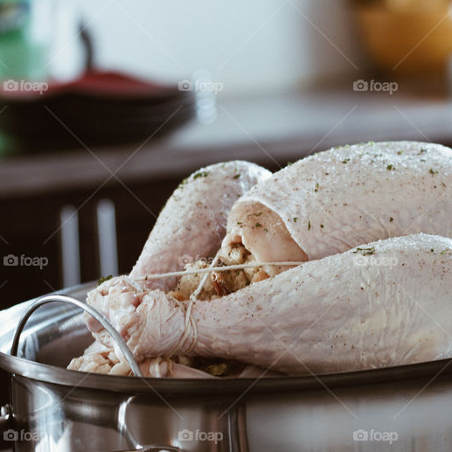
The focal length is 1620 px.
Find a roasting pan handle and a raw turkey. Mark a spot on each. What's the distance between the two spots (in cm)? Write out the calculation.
Roasting pan handle: pixel (86, 309), depth ≈ 89.6 cm
Raw turkey: pixel (325, 311), depth ≈ 95.5 cm
Offset across the image ≈ 13.1 cm
Depth offset = 95.5 − 89.6 = 5.9 cm
Distance = √(offset across the image² + depth offset²) = √(13.1² + 5.9²) = 14.4 cm
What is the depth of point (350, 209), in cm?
103.9
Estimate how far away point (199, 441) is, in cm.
85.9
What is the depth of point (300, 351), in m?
0.96
